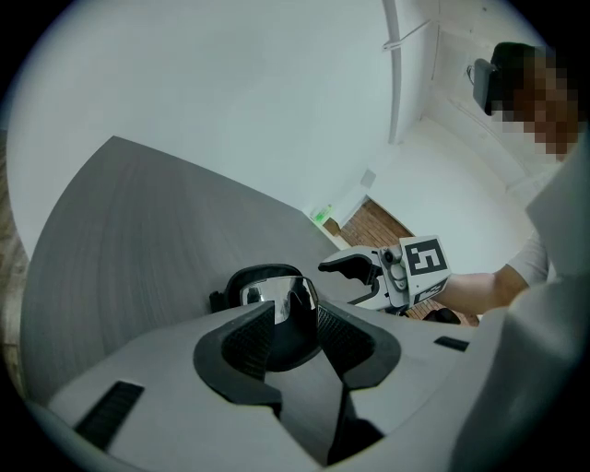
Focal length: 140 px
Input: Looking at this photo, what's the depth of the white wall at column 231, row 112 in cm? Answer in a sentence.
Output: I'd estimate 36.7 centimetres.
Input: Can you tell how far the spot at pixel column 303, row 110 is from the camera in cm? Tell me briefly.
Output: Estimated at 51.9 centimetres.
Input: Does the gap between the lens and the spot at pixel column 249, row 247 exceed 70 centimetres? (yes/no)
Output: No
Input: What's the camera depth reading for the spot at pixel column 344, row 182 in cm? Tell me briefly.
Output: 134.5 centimetres.
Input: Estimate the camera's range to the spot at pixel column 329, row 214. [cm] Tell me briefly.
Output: Around 130.7 centimetres.
